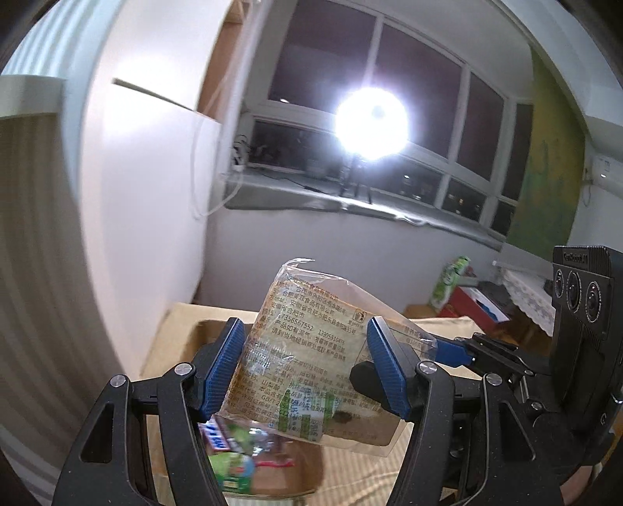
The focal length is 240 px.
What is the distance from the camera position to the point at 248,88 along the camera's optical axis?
3.772ft

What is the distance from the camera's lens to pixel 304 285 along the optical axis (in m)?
0.111

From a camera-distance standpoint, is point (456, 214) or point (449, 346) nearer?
point (449, 346)

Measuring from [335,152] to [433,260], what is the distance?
3.021 feet

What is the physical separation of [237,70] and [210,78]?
0.094 meters

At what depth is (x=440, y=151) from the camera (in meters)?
1.550

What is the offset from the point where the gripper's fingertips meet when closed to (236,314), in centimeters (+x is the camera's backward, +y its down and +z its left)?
(-32.4, 7.3, 13.9)

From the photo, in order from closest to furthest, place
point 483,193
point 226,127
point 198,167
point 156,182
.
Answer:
1. point 156,182
2. point 198,167
3. point 226,127
4. point 483,193

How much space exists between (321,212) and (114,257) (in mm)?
702

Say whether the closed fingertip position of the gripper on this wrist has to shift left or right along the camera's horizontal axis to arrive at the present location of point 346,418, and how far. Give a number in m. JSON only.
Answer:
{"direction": "right", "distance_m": 0.020}

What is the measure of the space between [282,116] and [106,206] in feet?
4.539

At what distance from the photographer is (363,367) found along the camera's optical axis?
0.097 metres

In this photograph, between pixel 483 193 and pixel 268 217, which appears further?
pixel 483 193

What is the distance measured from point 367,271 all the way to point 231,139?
0.784m

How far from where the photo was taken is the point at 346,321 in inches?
4.32

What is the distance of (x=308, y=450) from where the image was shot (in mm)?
213

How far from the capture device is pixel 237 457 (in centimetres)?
18.2

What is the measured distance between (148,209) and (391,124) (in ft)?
2.939

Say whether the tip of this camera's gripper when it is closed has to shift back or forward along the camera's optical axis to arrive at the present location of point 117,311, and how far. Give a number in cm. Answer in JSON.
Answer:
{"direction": "forward", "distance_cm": 7.9}

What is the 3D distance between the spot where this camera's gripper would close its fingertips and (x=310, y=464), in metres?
0.207

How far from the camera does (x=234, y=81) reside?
584 mm

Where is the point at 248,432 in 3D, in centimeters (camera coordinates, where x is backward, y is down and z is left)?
(-23.6, 21.4, 7.2)

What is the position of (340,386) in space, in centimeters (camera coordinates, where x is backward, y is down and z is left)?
(-10.3, 6.0, -1.6)

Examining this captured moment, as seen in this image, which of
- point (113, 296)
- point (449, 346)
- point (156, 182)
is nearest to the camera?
point (449, 346)

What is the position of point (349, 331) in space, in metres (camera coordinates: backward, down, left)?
(-0.109, 0.034, -0.020)

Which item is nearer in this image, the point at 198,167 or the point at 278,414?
the point at 278,414

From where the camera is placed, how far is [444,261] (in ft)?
3.412
